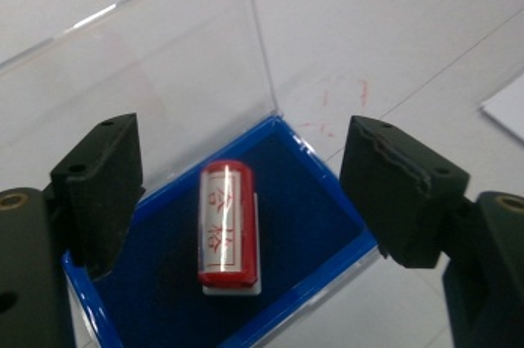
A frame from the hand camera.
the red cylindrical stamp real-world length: 0.053 meters
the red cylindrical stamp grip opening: 0.023 meters
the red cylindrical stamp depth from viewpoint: 0.127 meters
